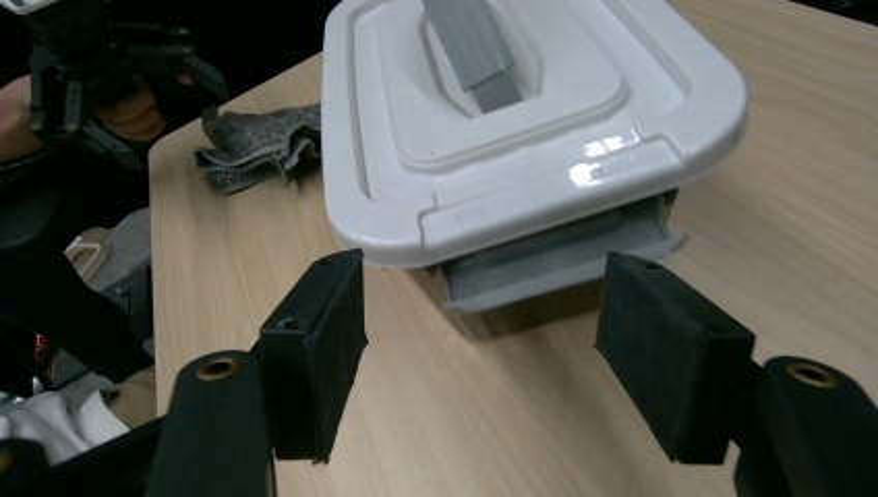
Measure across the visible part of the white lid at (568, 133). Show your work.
True size ≈ 17.1 cm
Endpoints: (324, 133), (740, 133)
Apparent size = 740 - 324 = 416 px
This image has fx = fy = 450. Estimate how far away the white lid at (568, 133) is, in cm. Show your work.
Distance from the camera = focal length × true size / apparent size = 450 × 17.1 / 416 = 18.5 cm
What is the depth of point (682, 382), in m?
0.073
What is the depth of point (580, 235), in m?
0.174
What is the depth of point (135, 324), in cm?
134.9
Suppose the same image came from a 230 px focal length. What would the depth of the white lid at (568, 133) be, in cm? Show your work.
Distance from the camera = focal length × true size / apparent size = 230 × 17.1 / 416 = 9.5 cm
